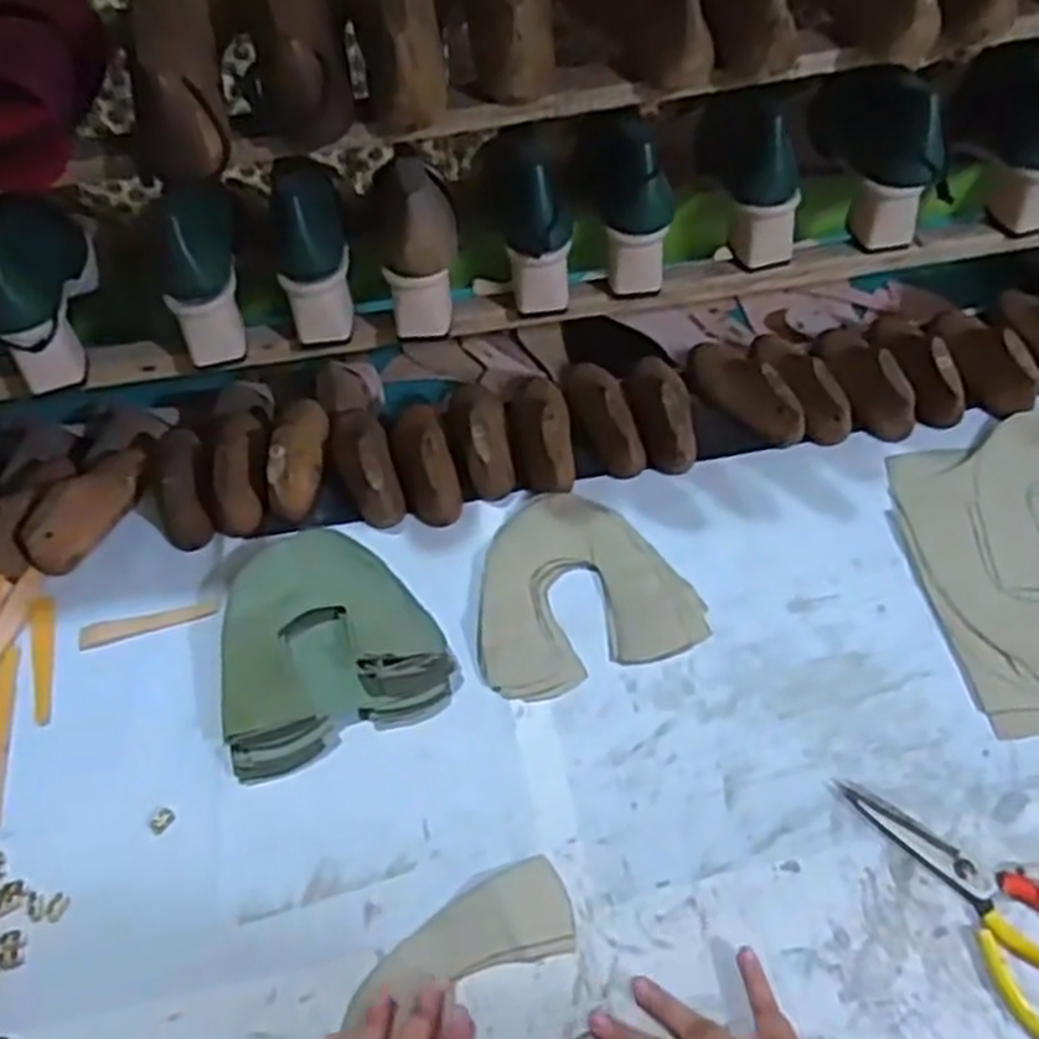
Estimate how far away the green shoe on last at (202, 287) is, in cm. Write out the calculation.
Opposite edges: (191, 188), (209, 367)
Physical size ≈ 15.0 cm
Size in the image = √((209 − 191)² + (367 − 188)²) = 180 px
Focal length ≈ 940 px
Depth = focal length × physical size / size in the image = 940 × 15.0 / 180 = 78.3 cm
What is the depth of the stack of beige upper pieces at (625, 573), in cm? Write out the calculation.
Opposite edges: (479, 607), (706, 607)
Physical size ≈ 18.5 cm
Size in the image = 706 − 479 = 227 px
Depth = focal length × physical size / size in the image = 940 × 18.5 / 227 = 76.6 cm
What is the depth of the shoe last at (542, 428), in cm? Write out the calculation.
Opposite edges: (533, 378), (549, 492)
Physical size ≈ 10.4 cm
Size in the image = √((549 − 533)² + (492 − 378)²) = 115 px
Depth = focal length × physical size / size in the image = 940 × 10.4 / 115 = 85.0 cm
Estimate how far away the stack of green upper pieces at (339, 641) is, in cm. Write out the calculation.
Opposite edges: (222, 730), (446, 640)
Physical size ≈ 18.7 cm
Size in the image = √((446 − 222)² + (730 − 640)²) = 241 px
Depth = focal length × physical size / size in the image = 940 × 18.7 / 241 = 72.9 cm
